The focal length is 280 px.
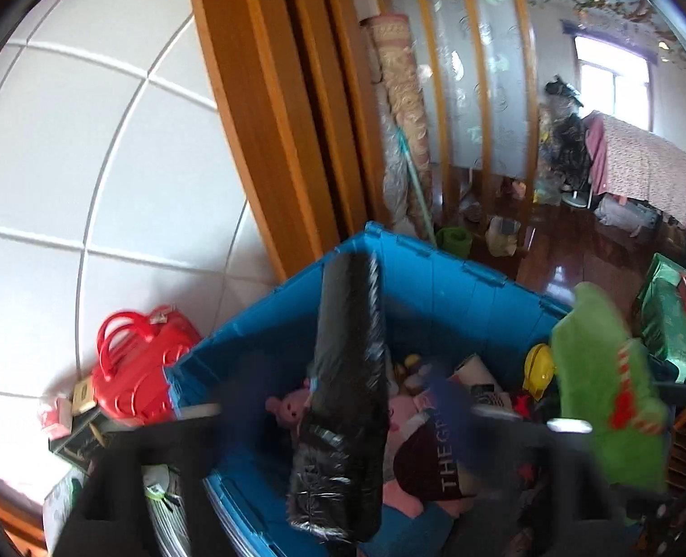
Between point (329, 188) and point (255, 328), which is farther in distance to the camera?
point (329, 188)

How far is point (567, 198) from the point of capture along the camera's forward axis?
2.433m

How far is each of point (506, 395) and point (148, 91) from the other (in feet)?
2.905

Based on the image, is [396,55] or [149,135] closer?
[149,135]

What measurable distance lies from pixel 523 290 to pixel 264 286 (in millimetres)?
768

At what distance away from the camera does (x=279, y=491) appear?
0.832 feet

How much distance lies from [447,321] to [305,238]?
51.7 cm

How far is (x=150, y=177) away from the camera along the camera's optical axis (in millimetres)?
513

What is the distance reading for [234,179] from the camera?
0.695 metres

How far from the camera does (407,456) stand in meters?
0.258

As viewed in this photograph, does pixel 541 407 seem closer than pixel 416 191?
Yes

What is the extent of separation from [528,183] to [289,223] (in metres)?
1.024

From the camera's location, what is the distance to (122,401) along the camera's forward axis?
1.290 feet

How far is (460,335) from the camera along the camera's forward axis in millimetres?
416

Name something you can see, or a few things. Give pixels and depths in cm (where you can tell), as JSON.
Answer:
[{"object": "big blue bin", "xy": [457, 296], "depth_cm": 38.6}, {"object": "red toy case", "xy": [136, 368], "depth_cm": 42.2}, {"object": "white tiled wall", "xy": [96, 161]}, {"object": "black wrapped roll", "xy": [344, 409]}]

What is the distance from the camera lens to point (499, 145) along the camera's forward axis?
995mm

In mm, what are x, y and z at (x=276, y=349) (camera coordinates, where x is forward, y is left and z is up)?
(421, 106, -113)

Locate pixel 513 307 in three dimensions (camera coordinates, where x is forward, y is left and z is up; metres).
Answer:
(0.316, -0.225, -0.037)
